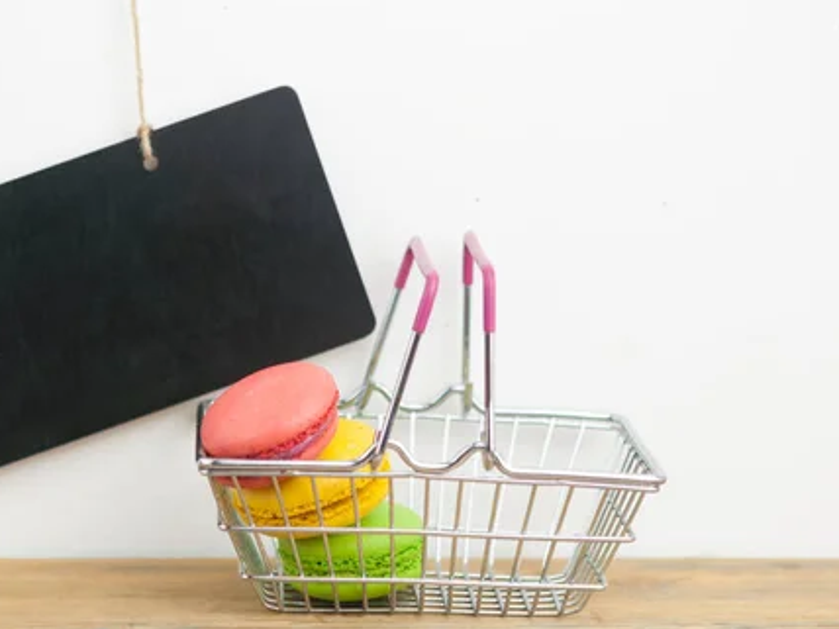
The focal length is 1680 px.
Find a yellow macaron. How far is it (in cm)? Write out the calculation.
Position in the image: (326, 492)
Endpoints: (251, 524), (387, 457)
Apparent size = √((387 − 251)² + (524 − 457)²) = 152 px
True size ≈ 4.4 cm
Distance = focal length × true size / apparent size = 1680 × 4.4 / 152 = 48.6 cm
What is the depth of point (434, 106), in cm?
54.3
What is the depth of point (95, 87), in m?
0.544
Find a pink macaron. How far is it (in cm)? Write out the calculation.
Position in the image: (273, 416)
Endpoints: (204, 445), (336, 390)
Apparent size = √((336 − 204)² + (445 − 390)²) = 143 px
True size ≈ 4.1 cm
Distance = focal length × true size / apparent size = 1680 × 4.1 / 143 = 48.2 cm
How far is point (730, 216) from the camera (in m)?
0.547
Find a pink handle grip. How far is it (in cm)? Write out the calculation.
Position in the image: (485, 277)
Endpoints: (469, 232), (494, 330)
Apparent size = √((494 − 469)² + (330 − 232)²) = 101 px
True size ≈ 3.1 cm
Distance = focal length × true size / apparent size = 1680 × 3.1 / 101 = 51.6 cm
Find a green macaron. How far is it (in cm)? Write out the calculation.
Position in the image: (351, 555)
Endpoints: (287, 575), (422, 537)
Apparent size = √((422 − 287)² + (575 − 537)²) = 140 px
True size ≈ 4.2 cm
Distance = focal length × true size / apparent size = 1680 × 4.2 / 140 = 50.4 cm
